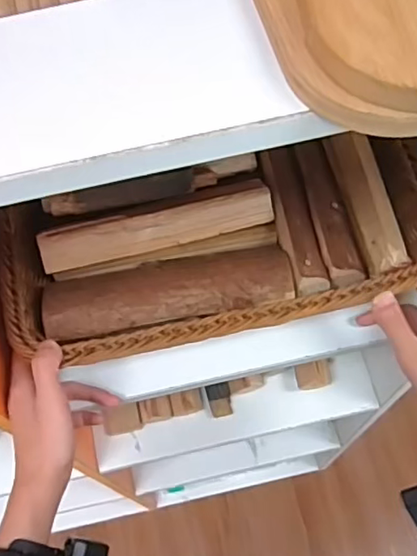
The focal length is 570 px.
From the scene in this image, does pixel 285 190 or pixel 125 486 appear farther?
pixel 125 486

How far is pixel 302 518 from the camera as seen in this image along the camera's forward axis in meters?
1.28

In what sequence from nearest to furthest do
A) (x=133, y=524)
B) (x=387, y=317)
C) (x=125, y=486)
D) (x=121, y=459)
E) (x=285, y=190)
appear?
(x=387, y=317), (x=285, y=190), (x=121, y=459), (x=125, y=486), (x=133, y=524)

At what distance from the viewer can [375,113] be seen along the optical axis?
19.2 cm

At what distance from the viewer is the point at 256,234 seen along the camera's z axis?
487mm

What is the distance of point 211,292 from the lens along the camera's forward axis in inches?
17.08

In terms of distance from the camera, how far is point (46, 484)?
38.9 centimetres

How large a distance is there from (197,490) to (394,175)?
3.334 ft

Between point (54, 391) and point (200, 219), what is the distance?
0.18 m

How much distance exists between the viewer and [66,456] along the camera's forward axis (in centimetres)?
40.1

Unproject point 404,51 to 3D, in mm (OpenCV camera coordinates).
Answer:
(63, -72, 188)

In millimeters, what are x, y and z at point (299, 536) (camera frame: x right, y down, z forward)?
(207, 588, 1271)

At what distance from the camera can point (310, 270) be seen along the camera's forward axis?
1.437 ft

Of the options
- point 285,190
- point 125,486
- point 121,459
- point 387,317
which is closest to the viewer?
point 387,317

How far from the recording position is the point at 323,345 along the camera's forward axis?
481 mm

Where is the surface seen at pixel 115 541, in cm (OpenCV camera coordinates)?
(-21.4, 60.4, 127.9)

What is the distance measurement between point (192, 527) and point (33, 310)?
38.70 inches

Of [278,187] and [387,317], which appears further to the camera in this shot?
[278,187]

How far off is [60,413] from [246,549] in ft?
3.35

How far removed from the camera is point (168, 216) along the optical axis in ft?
1.55

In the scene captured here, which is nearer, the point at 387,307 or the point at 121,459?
the point at 387,307

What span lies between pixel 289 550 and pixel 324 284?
1.02 m

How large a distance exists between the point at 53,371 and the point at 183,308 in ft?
0.35
